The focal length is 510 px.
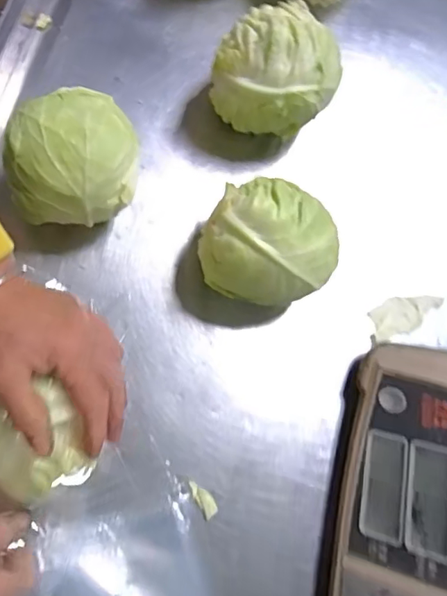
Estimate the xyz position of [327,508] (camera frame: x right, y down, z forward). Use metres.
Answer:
(0.072, 0.158, 0.468)

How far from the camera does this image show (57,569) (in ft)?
1.31

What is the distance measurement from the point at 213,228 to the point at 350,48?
30.7 centimetres

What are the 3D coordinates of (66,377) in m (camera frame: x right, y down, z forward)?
(-0.101, 0.047, 0.317)

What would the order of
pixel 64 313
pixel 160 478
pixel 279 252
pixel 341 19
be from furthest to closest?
pixel 341 19, pixel 160 478, pixel 279 252, pixel 64 313

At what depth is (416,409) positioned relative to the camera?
1.471 ft

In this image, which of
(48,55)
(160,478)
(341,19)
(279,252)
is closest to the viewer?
(279,252)

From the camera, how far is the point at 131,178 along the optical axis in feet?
1.31

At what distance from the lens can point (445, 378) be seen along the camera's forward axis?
0.45 m

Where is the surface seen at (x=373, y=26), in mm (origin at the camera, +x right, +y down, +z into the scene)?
(166, -313, 575)

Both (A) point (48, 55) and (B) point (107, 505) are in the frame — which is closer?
(B) point (107, 505)

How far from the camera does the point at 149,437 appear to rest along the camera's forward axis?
448mm

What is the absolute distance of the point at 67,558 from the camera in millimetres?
406

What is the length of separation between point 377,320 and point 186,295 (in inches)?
6.79

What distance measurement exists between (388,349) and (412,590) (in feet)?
0.53

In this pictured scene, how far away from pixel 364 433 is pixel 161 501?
168mm

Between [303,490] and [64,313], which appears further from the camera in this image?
[303,490]

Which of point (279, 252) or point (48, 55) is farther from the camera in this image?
point (48, 55)

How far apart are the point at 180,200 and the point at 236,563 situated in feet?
1.00

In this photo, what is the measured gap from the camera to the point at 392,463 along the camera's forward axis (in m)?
0.44

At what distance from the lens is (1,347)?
302 mm

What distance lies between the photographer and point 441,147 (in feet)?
1.79

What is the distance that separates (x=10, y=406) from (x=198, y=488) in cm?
19.3
